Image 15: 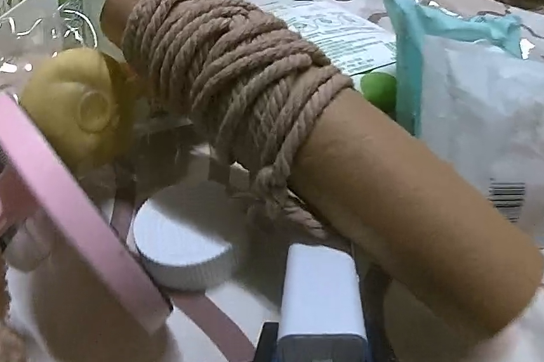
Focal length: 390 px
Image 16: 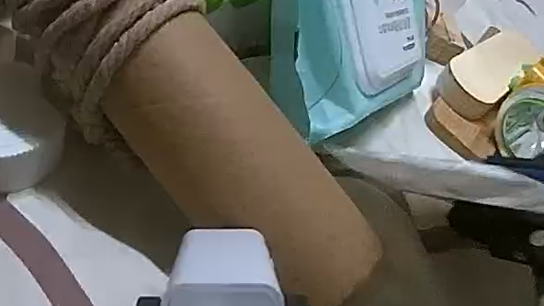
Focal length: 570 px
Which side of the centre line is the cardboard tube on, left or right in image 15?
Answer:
right
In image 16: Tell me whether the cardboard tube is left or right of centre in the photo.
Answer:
left
